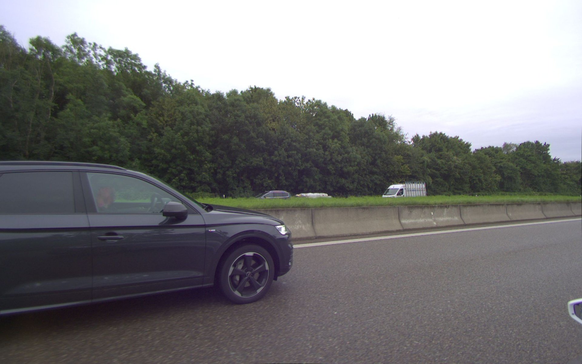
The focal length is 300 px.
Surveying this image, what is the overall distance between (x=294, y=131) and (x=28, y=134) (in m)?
29.7

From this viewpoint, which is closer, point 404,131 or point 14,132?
point 14,132

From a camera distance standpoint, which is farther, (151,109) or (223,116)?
(223,116)

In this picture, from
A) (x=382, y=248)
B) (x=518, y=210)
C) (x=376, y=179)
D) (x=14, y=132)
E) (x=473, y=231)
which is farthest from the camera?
(x=376, y=179)

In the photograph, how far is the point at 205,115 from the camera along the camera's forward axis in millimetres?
37691

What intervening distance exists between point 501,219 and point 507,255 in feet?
26.0

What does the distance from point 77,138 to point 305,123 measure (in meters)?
34.3

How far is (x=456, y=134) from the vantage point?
73368mm

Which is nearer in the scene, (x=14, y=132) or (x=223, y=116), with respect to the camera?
(x=14, y=132)

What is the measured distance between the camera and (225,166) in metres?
38.4

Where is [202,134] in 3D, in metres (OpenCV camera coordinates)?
(-10.81, -5.71, 35.64)

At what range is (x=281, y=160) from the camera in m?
40.3

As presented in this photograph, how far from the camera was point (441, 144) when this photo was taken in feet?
207

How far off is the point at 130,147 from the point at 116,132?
14.0ft

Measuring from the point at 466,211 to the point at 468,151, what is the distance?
6513 cm

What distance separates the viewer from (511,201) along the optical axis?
1410 centimetres

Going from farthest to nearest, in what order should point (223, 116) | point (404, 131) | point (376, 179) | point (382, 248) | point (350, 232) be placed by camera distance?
1. point (404, 131)
2. point (376, 179)
3. point (223, 116)
4. point (350, 232)
5. point (382, 248)

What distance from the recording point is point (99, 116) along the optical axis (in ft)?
104

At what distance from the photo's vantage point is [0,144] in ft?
92.5

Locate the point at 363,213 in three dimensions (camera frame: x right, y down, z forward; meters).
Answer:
(2.20, 0.88, 9.39)

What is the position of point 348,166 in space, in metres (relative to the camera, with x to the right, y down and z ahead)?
(8.46, -2.57, 45.45)

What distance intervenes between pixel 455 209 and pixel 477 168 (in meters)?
64.4

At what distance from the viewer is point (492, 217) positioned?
12.9 metres
